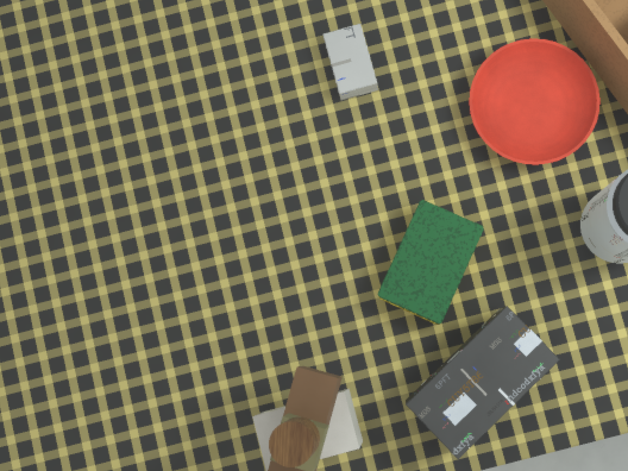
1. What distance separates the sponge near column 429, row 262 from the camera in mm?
Approximately 756 millimetres
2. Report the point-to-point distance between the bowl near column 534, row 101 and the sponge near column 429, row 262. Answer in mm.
Approximately 198 millimetres
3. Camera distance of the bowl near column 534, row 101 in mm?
Approximately 797 millimetres
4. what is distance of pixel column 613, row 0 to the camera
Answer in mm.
Approximately 804 millimetres
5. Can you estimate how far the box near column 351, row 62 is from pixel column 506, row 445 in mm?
Approximately 405 millimetres
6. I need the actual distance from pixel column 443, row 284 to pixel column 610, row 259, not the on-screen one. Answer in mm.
Approximately 164 millimetres
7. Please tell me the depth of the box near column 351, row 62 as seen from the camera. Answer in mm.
Approximately 805 millimetres
